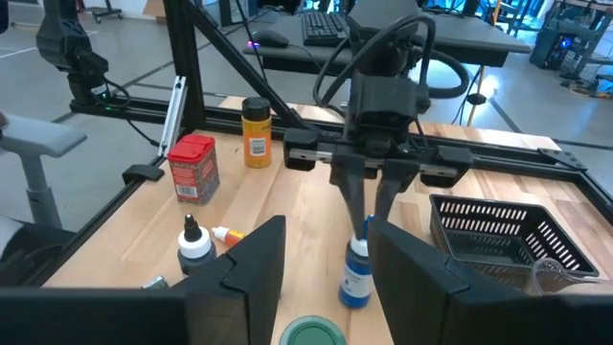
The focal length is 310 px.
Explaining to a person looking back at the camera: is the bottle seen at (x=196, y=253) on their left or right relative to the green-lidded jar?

Right.

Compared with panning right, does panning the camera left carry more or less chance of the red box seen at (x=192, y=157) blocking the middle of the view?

More.

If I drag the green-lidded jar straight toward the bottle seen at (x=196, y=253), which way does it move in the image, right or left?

Left.

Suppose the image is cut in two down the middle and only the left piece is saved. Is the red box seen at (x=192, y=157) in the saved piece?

Yes.

